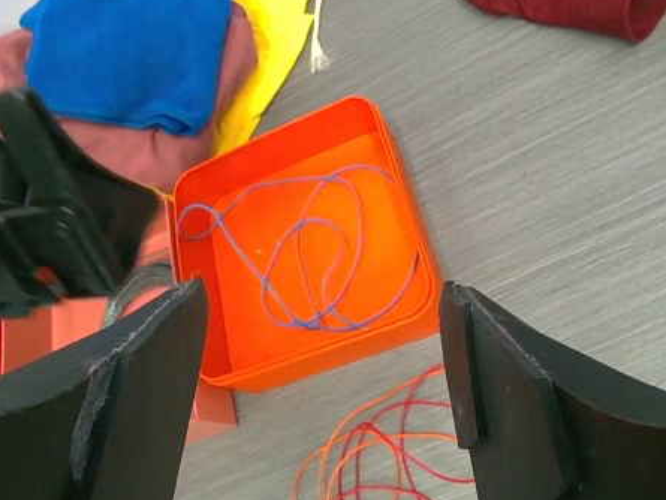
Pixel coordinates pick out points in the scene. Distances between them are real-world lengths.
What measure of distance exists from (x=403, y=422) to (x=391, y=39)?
1.087 feet

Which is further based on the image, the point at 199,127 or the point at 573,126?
the point at 199,127

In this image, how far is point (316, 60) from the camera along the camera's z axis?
54.8cm

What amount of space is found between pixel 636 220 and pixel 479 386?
33.0 centimetres

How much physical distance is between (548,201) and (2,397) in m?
0.405

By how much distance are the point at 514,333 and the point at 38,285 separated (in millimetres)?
230

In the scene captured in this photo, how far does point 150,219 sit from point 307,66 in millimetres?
288

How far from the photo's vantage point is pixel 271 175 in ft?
1.710

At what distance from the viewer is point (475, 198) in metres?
0.445

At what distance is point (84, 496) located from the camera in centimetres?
8.1

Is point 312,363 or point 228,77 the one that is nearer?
point 312,363

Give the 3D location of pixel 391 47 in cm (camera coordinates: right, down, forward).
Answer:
(5.3, -18.3, 52.3)

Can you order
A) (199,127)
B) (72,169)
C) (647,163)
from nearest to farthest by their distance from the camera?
(72,169) < (647,163) < (199,127)

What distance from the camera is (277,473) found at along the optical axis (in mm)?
433

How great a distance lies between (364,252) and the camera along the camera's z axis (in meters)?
0.464

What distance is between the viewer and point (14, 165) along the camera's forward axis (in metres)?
0.250

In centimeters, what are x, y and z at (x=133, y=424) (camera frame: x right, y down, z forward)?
(-3.3, 2.9, 9.9)

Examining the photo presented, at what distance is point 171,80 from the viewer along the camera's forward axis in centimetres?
47.7

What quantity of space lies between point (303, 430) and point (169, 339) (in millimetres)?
339

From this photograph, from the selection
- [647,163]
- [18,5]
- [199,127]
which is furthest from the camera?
[18,5]

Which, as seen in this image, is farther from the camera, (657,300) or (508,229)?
(508,229)

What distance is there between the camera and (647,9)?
42.6cm

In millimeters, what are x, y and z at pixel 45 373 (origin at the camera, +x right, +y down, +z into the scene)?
(-42, 18, 86)
